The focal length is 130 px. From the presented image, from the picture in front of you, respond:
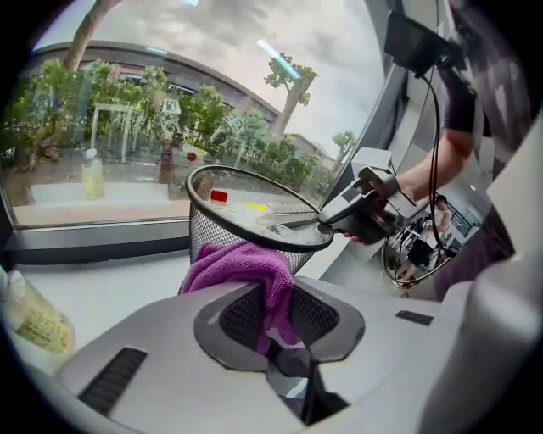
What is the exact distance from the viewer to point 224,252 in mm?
97

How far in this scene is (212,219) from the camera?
10.2 cm

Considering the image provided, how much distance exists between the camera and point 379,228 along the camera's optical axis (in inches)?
7.61

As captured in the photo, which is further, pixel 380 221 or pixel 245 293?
pixel 380 221

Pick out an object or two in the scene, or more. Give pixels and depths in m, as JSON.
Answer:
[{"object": "purple cloth", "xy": [241, 263], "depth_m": 0.087}]

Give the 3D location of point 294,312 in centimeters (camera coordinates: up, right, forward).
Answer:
(-7.5, 1.6, 8.5)

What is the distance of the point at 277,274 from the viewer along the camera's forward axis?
86 mm

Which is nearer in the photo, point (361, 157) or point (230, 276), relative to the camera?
point (230, 276)

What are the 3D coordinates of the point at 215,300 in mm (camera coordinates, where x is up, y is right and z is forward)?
(-49, -34, 62)

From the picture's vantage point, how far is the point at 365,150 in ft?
0.710

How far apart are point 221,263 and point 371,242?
240 millimetres

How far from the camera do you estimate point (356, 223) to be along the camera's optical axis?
205 mm

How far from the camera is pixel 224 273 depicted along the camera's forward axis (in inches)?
3.40

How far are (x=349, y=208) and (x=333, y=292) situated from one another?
15.4 cm

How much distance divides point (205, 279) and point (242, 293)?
36 millimetres

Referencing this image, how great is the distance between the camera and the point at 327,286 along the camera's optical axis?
0.252 ft

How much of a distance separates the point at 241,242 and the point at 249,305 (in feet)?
0.160

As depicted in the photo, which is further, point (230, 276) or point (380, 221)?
point (380, 221)
